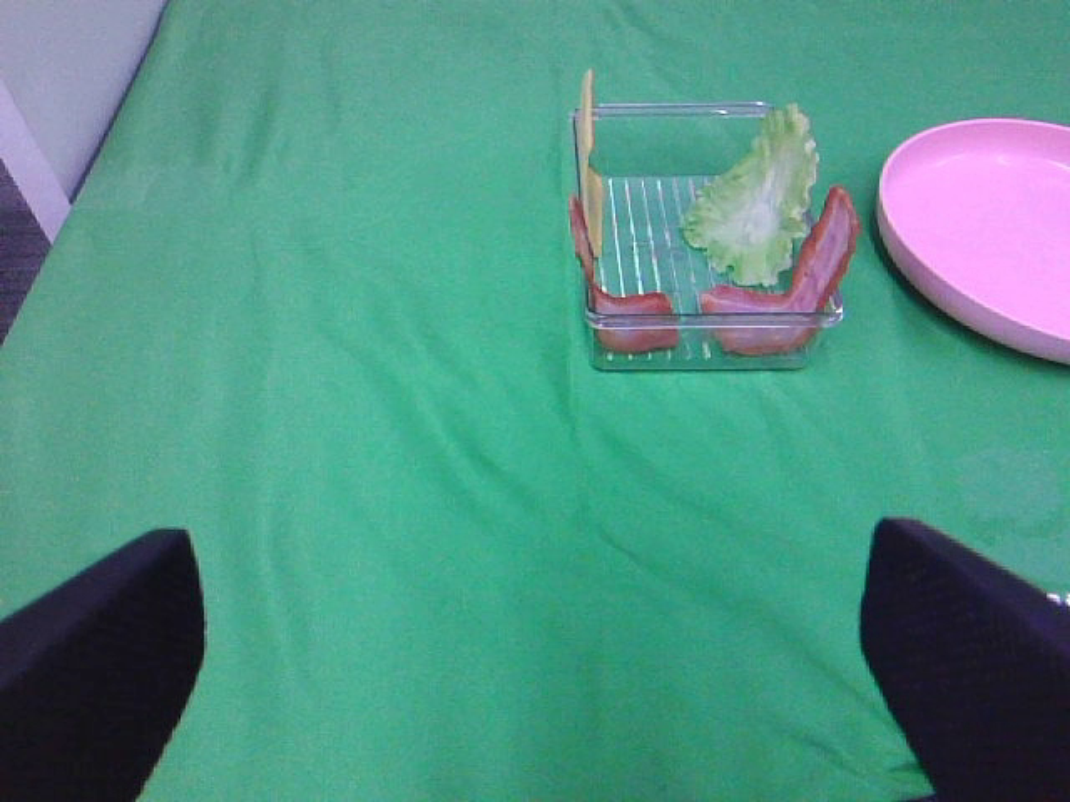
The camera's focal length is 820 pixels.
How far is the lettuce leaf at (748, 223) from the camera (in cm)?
47.1
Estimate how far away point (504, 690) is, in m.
0.350
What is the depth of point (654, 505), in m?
0.407
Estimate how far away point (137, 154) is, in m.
0.582
